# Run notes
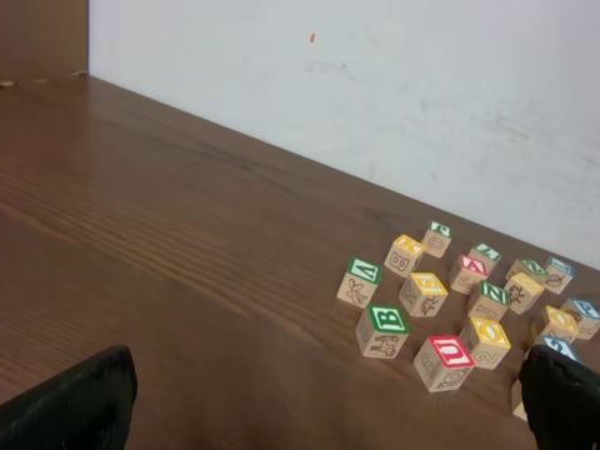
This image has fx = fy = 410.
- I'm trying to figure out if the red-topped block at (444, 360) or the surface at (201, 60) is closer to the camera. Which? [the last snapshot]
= red-topped block at (444, 360)
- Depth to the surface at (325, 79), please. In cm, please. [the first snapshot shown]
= 57.8
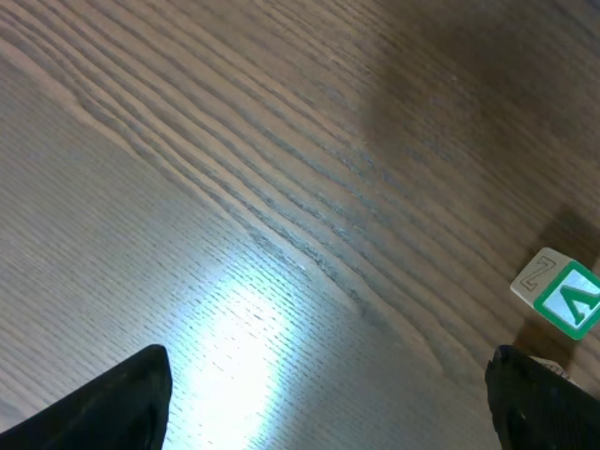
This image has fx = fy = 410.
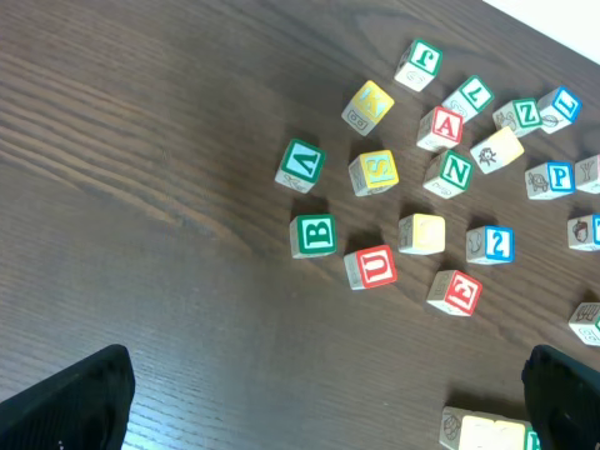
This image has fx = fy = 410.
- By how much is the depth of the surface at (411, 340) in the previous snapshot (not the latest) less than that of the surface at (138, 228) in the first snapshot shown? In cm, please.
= 15.3
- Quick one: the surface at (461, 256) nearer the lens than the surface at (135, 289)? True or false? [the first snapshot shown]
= false
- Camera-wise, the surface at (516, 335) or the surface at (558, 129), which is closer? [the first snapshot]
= surface at (516, 335)
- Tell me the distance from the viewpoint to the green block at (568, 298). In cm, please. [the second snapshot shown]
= 18.7
